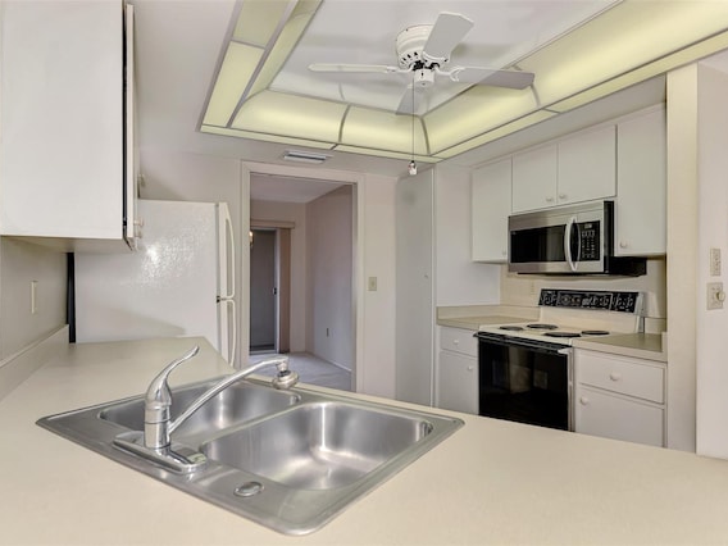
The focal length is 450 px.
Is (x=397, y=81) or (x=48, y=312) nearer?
(x=48, y=312)

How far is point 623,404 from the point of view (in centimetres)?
213

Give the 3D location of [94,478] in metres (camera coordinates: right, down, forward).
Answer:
(-0.42, 0.32, 0.70)

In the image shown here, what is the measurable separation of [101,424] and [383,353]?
10.0ft

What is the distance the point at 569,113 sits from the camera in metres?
2.34

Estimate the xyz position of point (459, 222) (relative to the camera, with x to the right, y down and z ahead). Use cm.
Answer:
(75, -40, 350)

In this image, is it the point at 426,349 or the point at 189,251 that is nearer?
the point at 189,251

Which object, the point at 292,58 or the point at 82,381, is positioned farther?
the point at 292,58

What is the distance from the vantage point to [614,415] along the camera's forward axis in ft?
7.11

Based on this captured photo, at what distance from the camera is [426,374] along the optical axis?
3497 mm

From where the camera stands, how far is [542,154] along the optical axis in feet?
9.34

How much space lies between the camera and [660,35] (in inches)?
69.9

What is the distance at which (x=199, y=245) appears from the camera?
2.35 metres

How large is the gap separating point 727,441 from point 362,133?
2.54 meters

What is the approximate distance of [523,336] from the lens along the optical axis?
2.63 meters

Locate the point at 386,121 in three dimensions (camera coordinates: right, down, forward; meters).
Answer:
(0.15, -1.02, 3.00)

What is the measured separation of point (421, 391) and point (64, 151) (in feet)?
9.76

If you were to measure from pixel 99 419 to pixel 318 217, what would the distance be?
5.19 meters

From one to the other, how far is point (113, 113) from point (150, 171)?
201 centimetres

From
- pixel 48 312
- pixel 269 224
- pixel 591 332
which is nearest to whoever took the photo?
pixel 48 312

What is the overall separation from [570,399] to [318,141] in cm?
212

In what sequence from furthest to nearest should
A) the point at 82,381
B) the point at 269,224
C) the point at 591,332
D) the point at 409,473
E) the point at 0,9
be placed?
the point at 269,224 > the point at 591,332 > the point at 82,381 > the point at 0,9 > the point at 409,473

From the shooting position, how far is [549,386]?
2.49 m
